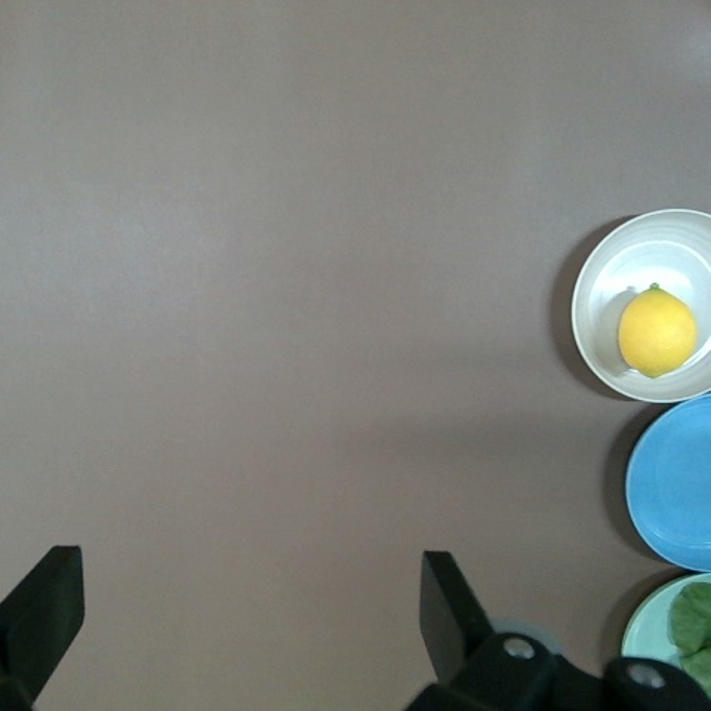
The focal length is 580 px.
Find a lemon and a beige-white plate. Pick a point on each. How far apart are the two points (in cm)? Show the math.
Lemon: pixel (658, 331), depth ≈ 55.0 cm
Beige-white plate: pixel (600, 282), depth ≈ 59.5 cm
Offset across the image ≈ 6.2 cm
Depth offset = 59.5 − 55.0 = 4.5 cm
Total distance = √(offset across the image² + depth offset²) = √(6.2² + 4.5²) = 7.7 cm
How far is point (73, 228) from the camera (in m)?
0.606
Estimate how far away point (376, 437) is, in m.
0.626
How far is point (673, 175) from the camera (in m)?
0.591
